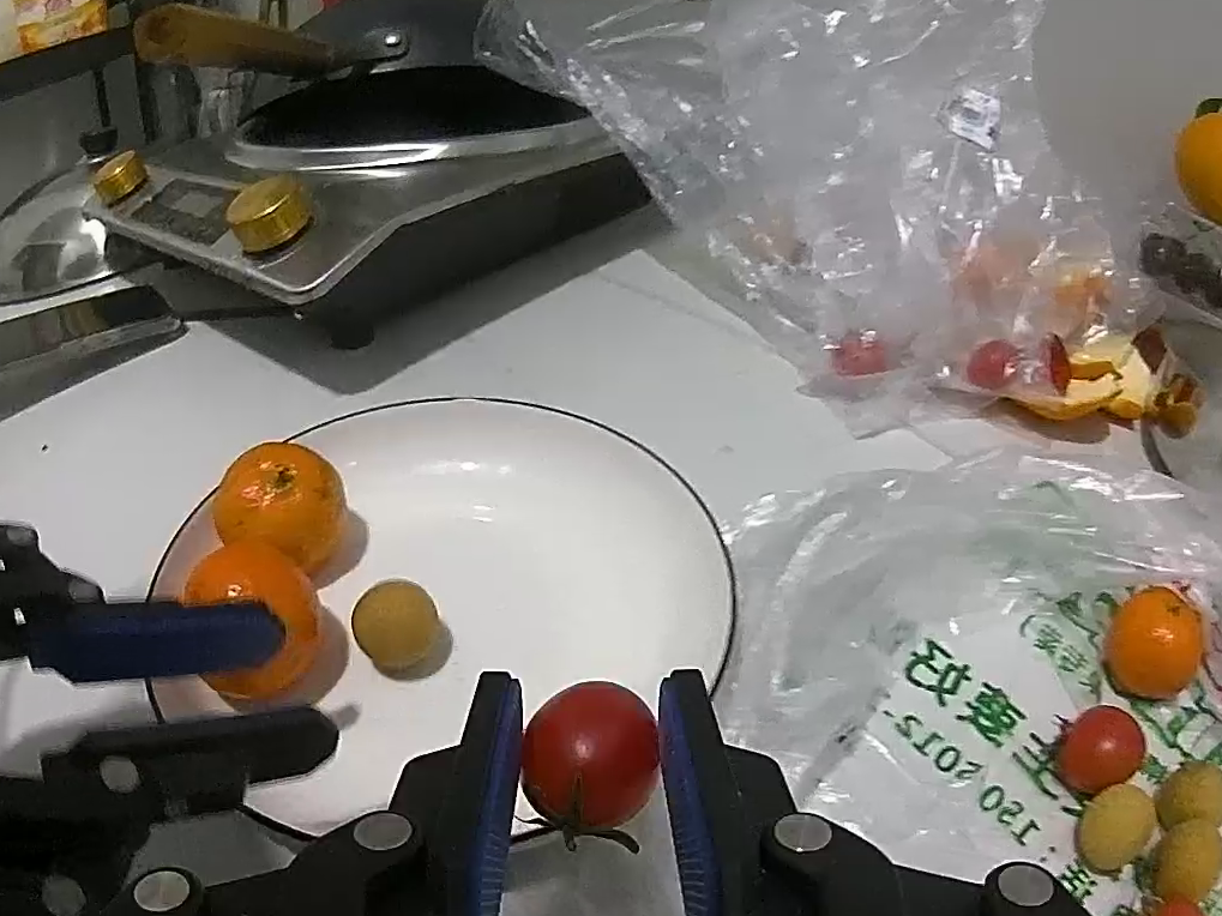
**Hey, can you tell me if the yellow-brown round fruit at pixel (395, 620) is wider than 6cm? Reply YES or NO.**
NO

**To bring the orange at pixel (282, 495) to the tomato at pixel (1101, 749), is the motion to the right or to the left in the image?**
right

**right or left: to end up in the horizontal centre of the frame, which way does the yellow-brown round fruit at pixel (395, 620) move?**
right

